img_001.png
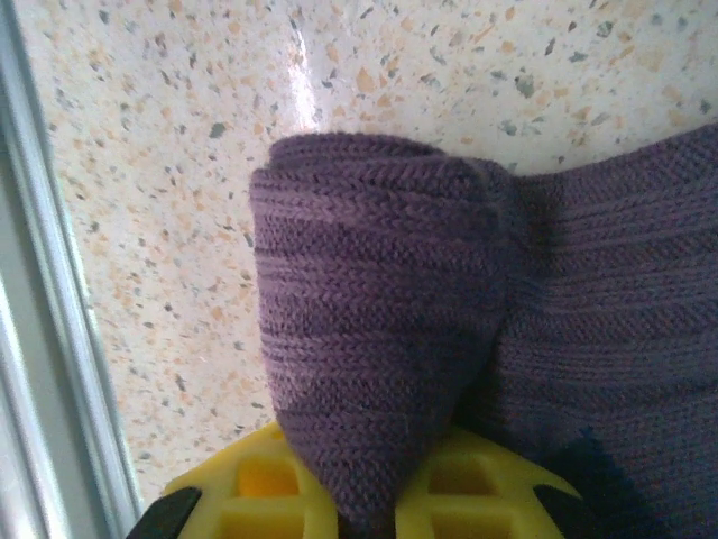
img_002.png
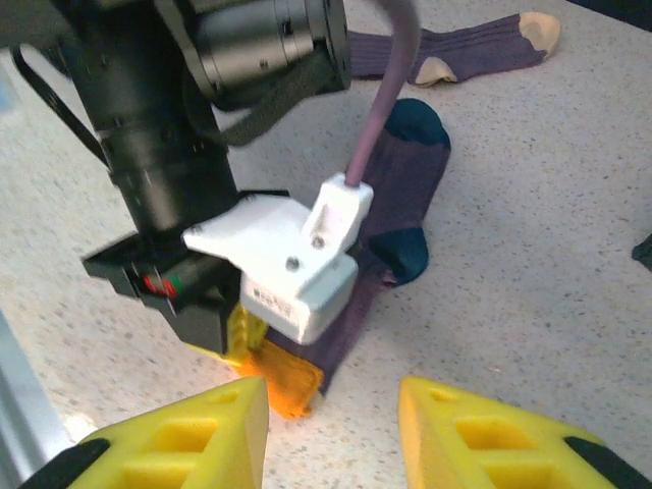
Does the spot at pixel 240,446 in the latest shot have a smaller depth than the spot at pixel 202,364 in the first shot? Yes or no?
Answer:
yes
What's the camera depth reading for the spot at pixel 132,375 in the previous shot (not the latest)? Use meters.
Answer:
0.137
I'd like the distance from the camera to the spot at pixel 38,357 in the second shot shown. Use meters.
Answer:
0.288
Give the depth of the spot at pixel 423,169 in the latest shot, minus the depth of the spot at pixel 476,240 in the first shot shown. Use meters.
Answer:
0.299
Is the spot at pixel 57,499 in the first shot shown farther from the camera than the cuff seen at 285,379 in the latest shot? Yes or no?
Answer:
no
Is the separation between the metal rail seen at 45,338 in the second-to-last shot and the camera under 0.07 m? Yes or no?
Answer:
no
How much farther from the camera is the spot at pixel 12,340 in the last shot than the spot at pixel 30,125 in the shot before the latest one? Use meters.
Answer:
0.152
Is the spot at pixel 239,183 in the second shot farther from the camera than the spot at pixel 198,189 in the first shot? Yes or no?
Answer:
yes
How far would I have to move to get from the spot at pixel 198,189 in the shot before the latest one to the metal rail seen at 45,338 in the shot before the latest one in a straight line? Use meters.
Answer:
0.103
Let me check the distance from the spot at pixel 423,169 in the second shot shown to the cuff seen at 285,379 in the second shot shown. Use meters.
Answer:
0.221
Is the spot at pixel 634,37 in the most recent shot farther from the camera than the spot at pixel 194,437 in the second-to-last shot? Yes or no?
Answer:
yes
